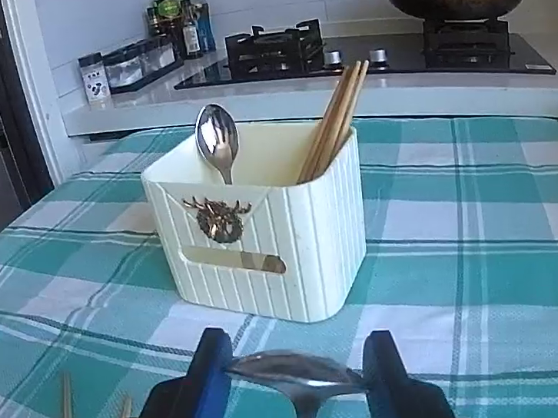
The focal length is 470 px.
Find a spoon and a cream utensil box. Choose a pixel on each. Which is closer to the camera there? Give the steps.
Spoon: at (215, 126), depth ≈ 44.8 cm
Cream utensil box: at (266, 243), depth ≈ 34.7 cm
Depths: 34.7 < 44.8
Answer: cream utensil box
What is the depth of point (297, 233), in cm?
33.5
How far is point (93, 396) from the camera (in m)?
0.331
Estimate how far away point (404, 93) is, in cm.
72.9
